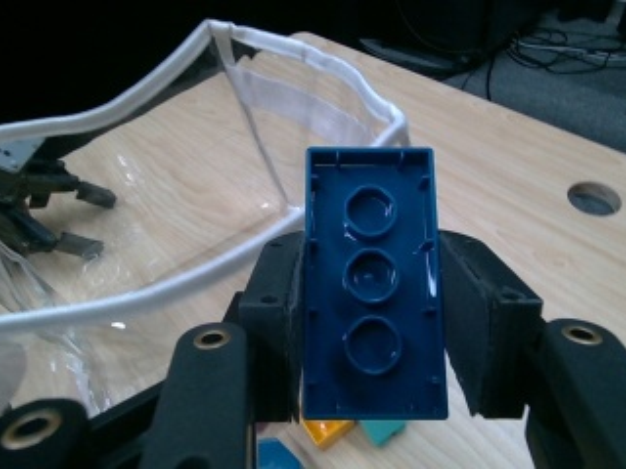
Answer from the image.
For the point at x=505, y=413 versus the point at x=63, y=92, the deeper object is the point at x=63, y=92.
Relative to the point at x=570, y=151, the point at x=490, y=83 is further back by 121.1 centimetres.
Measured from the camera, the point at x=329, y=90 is 30.1 centimetres away.
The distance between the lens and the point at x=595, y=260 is 37.0 centimetres.
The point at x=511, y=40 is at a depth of 179.9 centimetres.
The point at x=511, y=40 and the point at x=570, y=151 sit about 163.8 centimetres from each other.
